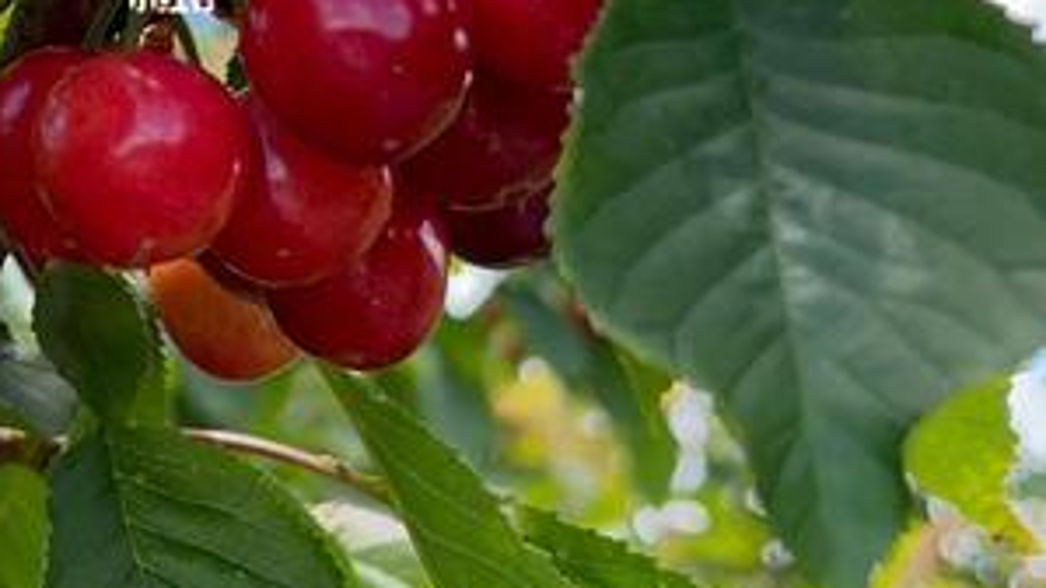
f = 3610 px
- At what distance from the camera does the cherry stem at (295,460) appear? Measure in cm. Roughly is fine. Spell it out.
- Thirty-nine centimetres.
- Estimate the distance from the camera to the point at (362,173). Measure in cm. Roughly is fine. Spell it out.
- Thirty centimetres.
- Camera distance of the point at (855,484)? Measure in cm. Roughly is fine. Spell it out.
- Twenty-four centimetres.
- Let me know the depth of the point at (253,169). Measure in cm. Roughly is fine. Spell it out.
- Thirty centimetres.
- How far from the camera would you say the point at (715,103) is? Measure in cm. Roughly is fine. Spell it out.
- Twenty-six centimetres.
